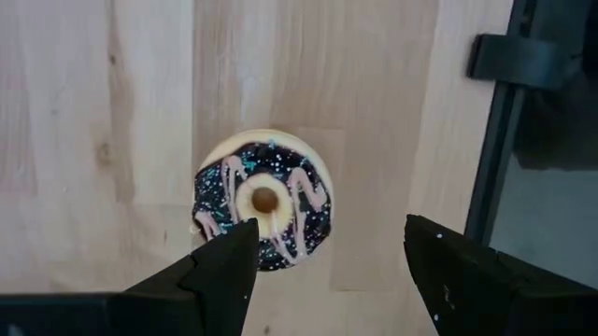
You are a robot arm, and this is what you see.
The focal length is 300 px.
gripper pushed 0.09 m where it points... still short of the chocolate donut near [263, 177]? True or false?
false

What lateral offset do the fingertips have to make up to be aligned with the chocolate donut near [263, 177] in metres?
0.031 m left.

